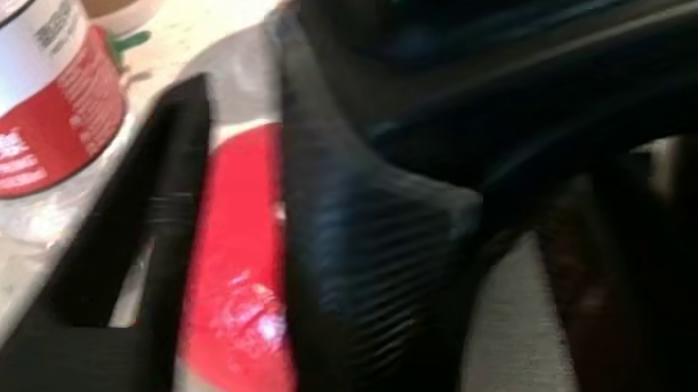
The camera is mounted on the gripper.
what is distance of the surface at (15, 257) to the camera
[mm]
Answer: 313 millimeters
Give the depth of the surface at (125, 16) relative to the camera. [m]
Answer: 0.38 meters
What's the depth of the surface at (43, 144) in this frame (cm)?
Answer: 23 centimeters
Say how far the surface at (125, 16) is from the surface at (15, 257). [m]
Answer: 0.14 meters
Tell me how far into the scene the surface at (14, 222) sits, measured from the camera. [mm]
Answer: 253 millimeters
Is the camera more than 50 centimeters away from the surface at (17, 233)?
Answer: No
